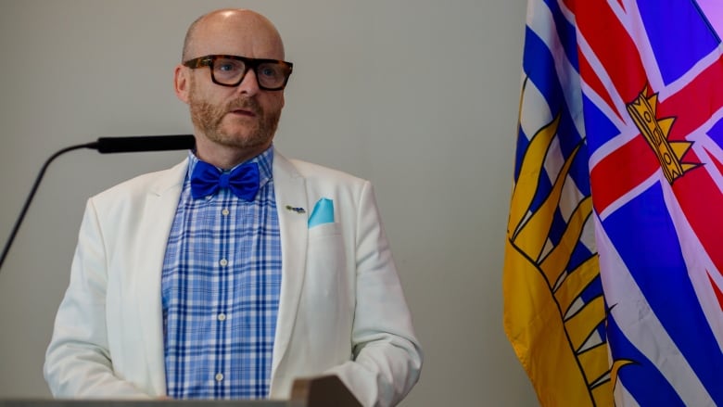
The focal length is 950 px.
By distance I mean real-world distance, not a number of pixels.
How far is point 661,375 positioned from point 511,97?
3.54 ft

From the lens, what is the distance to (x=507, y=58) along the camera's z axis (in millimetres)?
3088

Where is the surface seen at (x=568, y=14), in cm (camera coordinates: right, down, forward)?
(59, -54, 273)

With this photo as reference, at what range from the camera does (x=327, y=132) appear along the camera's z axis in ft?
10.1

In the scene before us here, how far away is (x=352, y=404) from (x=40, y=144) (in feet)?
6.90

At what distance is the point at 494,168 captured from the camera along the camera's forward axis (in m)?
3.06

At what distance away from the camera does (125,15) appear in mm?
3168

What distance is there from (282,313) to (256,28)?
0.71m

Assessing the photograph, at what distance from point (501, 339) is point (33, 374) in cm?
149

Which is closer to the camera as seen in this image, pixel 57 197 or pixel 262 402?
pixel 262 402

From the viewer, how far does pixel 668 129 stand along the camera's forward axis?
246cm

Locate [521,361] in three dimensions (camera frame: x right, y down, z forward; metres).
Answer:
(0.44, 0.43, 2.60)

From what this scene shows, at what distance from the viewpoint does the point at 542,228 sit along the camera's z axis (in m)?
2.60

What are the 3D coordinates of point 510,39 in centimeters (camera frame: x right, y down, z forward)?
(48, -53, 309)

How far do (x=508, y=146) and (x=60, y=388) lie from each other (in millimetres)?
1607

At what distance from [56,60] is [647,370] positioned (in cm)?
209

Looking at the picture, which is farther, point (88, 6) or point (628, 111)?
point (88, 6)

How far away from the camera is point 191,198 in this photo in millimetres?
2311

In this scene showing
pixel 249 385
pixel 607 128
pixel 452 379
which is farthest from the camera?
pixel 452 379

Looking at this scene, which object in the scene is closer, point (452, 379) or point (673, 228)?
point (673, 228)

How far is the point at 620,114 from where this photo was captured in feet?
8.26

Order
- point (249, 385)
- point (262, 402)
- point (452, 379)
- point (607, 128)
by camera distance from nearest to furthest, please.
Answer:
point (262, 402)
point (249, 385)
point (607, 128)
point (452, 379)

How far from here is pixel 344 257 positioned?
2.22 m
